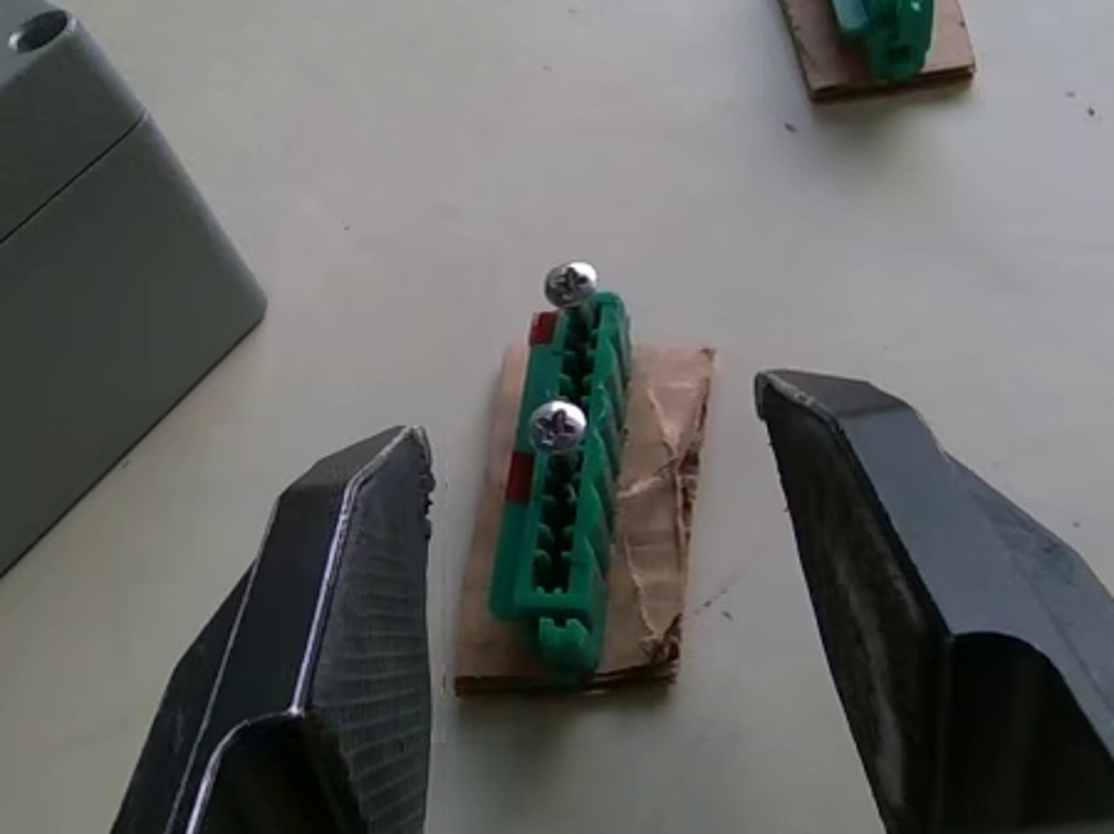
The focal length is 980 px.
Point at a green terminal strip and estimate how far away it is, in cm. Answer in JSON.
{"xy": [555, 548], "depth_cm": 11.2}
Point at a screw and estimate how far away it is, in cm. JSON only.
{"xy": [555, 421], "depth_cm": 11.5}
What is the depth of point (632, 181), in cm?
15.6
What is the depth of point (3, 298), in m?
0.12
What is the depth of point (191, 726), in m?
0.06
